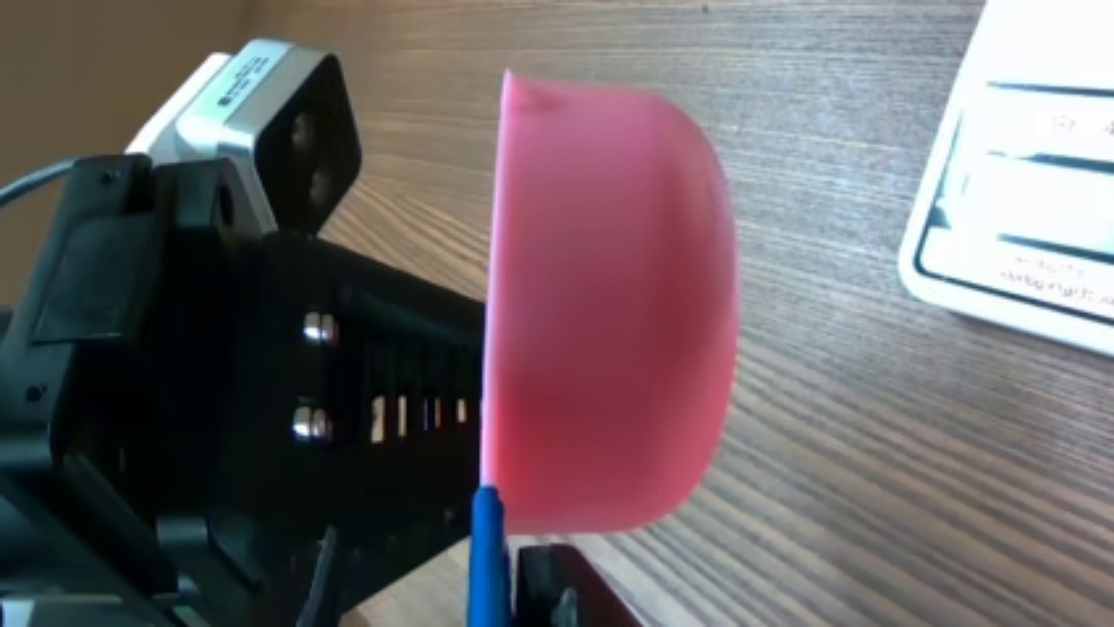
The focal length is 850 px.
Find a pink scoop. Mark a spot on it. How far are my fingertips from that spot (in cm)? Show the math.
Where the fingertips would meet: pixel (437, 583), depth: about 9.5 cm
Pink scoop: pixel (614, 284), depth: about 11.1 cm
Ahead = object depth - fingertip depth = 11.1 - 9.5 = 1.6 cm
Right of the fingertips: about 2.3 cm
Down from the fingertips: about -3.3 cm
Straight-line distance = sqrt(ahead^2 + right^2 + down^2) = sqrt(1.6^2 + 2.3^2 + (-3.3)^2) = 4.3 cm
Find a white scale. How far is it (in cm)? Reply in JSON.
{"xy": [1096, 224], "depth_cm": 20.7}
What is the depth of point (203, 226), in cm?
15.2
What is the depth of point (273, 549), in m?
0.139
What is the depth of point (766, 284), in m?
0.300
